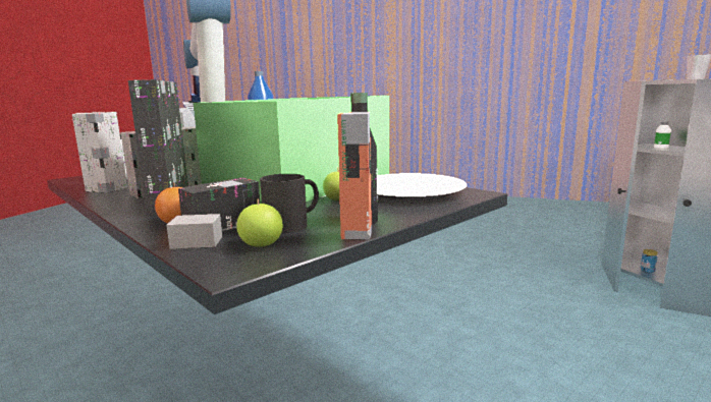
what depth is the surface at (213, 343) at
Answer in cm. approximately 166.5 cm
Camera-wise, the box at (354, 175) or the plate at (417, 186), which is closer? the box
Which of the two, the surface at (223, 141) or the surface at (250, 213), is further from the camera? the surface at (223, 141)
